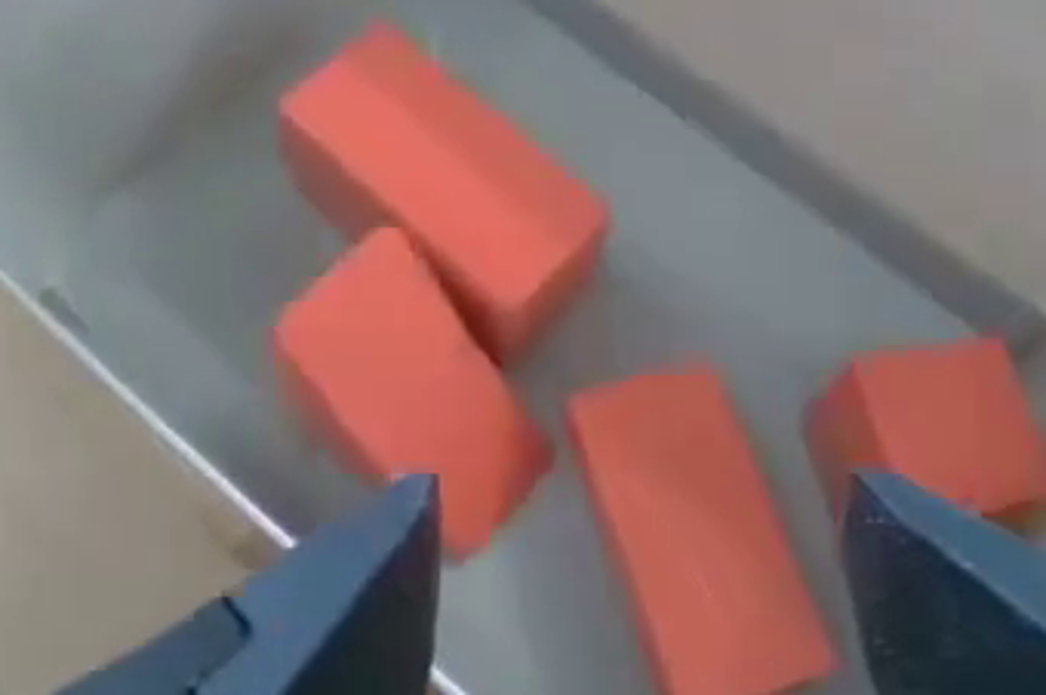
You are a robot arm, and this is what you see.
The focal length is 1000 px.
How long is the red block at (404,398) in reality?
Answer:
2.0 inches
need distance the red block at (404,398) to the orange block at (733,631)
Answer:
2.7 inches
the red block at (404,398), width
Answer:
1.2 inches
